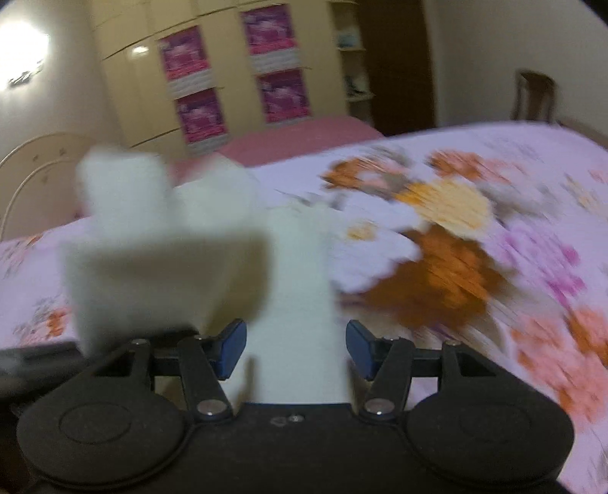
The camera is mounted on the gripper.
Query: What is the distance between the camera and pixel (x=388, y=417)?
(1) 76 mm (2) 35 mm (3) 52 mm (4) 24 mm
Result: 3
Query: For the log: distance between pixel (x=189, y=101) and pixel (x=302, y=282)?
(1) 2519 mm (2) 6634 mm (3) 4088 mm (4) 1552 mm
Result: 1
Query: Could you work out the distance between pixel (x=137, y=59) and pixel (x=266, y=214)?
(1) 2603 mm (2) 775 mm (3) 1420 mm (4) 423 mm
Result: 1
